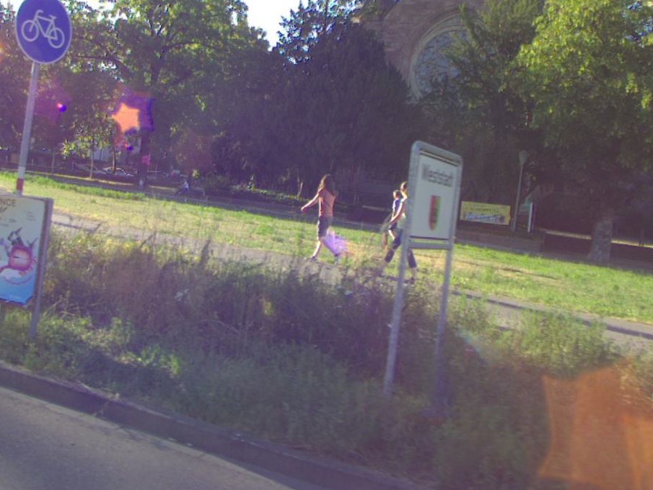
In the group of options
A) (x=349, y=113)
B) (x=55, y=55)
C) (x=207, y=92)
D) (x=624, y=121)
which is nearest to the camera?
(x=55, y=55)

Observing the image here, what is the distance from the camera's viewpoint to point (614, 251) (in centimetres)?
4394

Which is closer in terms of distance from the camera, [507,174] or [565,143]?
[565,143]

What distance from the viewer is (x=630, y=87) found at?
32.1 metres

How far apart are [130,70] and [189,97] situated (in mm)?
8339

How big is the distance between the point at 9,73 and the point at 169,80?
12643 millimetres

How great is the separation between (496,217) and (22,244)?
3725 centimetres

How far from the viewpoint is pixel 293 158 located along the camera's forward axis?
44977 mm

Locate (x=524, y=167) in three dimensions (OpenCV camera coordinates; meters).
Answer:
(10.61, -4.14, 41.92)

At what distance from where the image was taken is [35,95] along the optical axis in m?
55.7

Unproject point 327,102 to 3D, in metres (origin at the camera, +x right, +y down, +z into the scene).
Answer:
(-0.01, -7.95, 41.76)

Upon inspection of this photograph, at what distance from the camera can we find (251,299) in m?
7.38

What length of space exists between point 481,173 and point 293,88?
11.5m

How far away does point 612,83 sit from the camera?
33138 millimetres

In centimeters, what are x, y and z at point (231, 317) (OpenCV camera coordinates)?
(-98, 72, 737)

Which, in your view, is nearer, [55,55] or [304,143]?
[55,55]

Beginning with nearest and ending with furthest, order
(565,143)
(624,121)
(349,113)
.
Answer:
(624,121) < (565,143) < (349,113)

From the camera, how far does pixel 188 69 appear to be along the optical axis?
48.5 m

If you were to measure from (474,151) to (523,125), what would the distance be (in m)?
3.38

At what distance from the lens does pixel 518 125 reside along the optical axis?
43199 millimetres

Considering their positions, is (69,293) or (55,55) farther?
(69,293)

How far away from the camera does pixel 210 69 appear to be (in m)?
47.2

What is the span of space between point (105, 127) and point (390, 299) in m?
52.3
